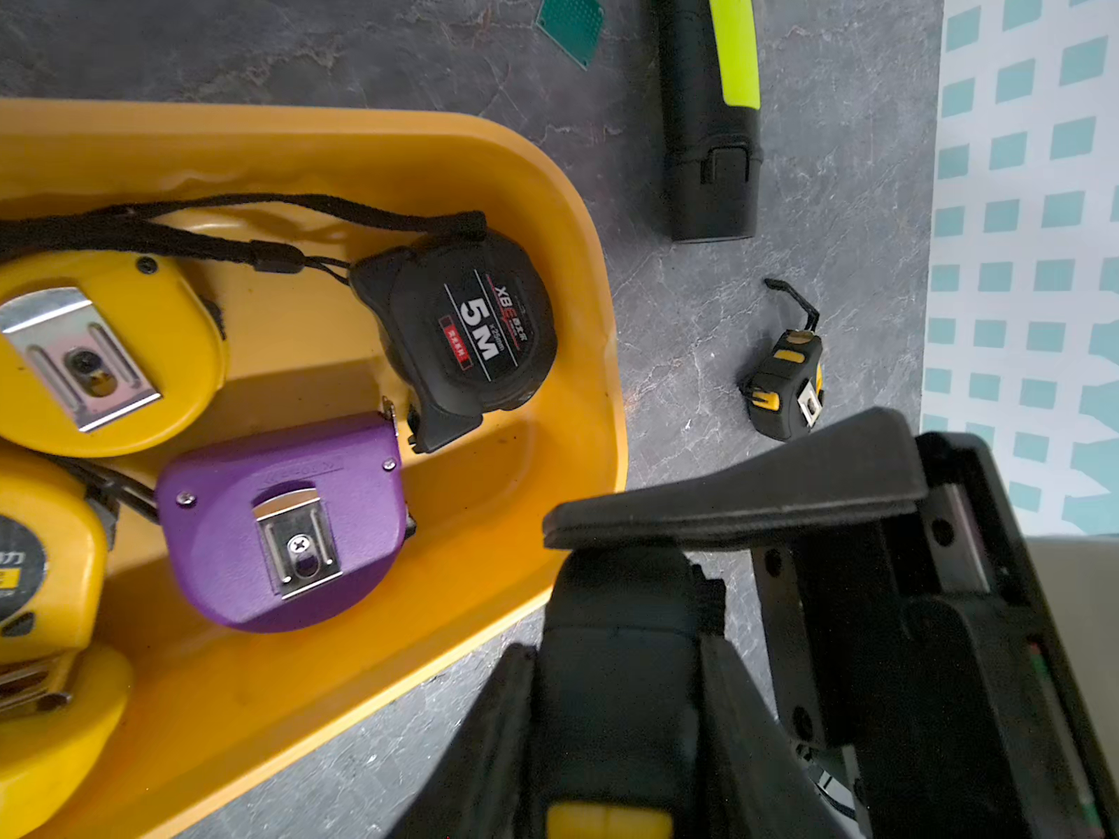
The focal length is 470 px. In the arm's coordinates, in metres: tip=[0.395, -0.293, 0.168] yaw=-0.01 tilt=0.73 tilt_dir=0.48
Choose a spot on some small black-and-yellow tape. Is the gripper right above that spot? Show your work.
Small black-and-yellow tape: at (781, 386)
Where the gripper would land: (406, 490)
Gap right in the picture ≈ 0.240 m
Gap up in the picture ≈ 0.030 m
Picture right, in the arm's axes = (cos(yaw), sin(yaw)) = (cos(-0.01), sin(-0.01)) = (1.000, -0.010)
Picture up, in the arm's axes = (-sin(yaw), cos(yaw)) = (0.010, 1.000)
Move = gap right · picture right + gap up · picture up = 0.240 · (1.000, -0.010) + 0.030 · (0.010, 1.000) = (0.240, 0.028) m
Target = tip + move = (0.395, -0.293) + (0.240, 0.028) = (0.635, -0.265) m
Distance to move = √(0.240² + 0.028²) = 0.242 m
Lined up (within 0.02 m)? 0.242 ≥ 0.02, so no
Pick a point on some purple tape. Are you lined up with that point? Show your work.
Purple tape: at (283, 521)
Where the gripper would land: (406, 490)
Gap right in the picture ≈ -0.047 m
Gap up in the picture ≈ 0.007 m (measured in the arm's xy plane; from this camera angle, the point appears below the landing spot)
Picture right, in the arm's axes = (cos(yaw), sin(yaw)) = (cos(-0.01), sin(-0.01)) = (1.000, -0.010)
Picture up, in the arm's axes = (-sin(yaw), cos(yaw)) = (0.010, 1.000)
Move = gap right · picture right + gap up · picture up = -0.047 · (1.000, -0.010) + 0.007 · (0.010, 1.000) = (-0.047, 0.007) m
Target = tip + move = (0.395, -0.293) + (-0.047, 0.007) = (0.348, -0.286) m
Distance to move = √((-0.047)² + 0.007²) = 0.048 m
Lined up (within 0.02 m)? 0.048 ≥ 0.02, so no
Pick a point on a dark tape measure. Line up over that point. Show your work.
Dark tape measure: at (613, 698)
Where the gripper would land: (406, 490)
Gap right in the picture ≈ -0.012 m (measured in the arm's xy plane; from this camera angle, the point appears right of the landing spot)
Gap up in the picture ≈ 0.012 m (measured in the arm's xy plane; from this camera angle, the point appears below the landing spot)
Picture right, in the arm's axes = (cos(yaw), sin(yaw)) = (cos(-0.01), sin(-0.01)) = (1.000, -0.010)
Picture up, in the arm's axes = (-sin(yaw), cos(yaw)) = (0.010, 1.000)
Move = gap right · picture right + gap up · picture up = -0.012 · (1.000, -0.010) + 0.012 · (0.010, 1.000) = (-0.012, 0.012) m
Target = tip + move = (0.395, -0.293) + (-0.012, 0.012) = (0.383, -0.281) m
Distance to move = √((-0.012)² + 0.012²) = 0.017 m
Lined up already (within 0.02 m)? 0.017 < 0.02, so yes
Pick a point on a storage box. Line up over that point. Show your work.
Storage box: at (590, 305)
Where the gripper would land: (406, 490)
Gap right in the picture ≈ 0.058 m
Gap up in the picture ≈ 0.075 m
Picture right, in the arm's axes = (cos(yaw), sin(yaw)) = (cos(-0.01), sin(-0.01)) = (1.000, -0.010)
Picture up, in the arm's axes = (-sin(yaw), cos(yaw)) = (0.010, 1.000)
Move = gap right · picture right + gap up · picture up = 0.058 · (1.000, -0.010) + 0.075 · (0.010, 1.000) = (0.059, 0.074) m
Target = tip + move = (0.395, -0.293) + (0.059, 0.074) = (0.454, -0.219) m
Distance to move = √(0.059² + 0.074²) = 0.095 m
Lined up already (within 0.02 m)? 0.095 ≥ 0.02, so no
